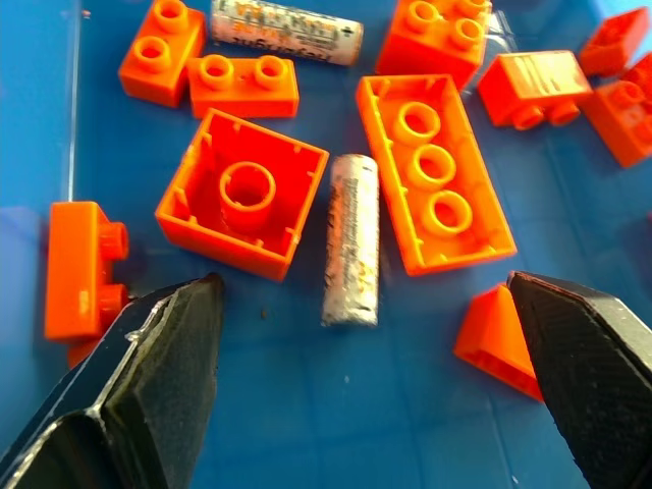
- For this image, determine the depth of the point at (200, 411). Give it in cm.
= 7.5
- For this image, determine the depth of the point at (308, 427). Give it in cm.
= 10.0
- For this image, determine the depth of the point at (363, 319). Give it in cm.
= 9.8
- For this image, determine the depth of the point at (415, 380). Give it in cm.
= 10.9
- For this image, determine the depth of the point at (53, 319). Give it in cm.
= 8.3
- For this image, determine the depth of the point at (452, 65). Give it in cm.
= 13.0
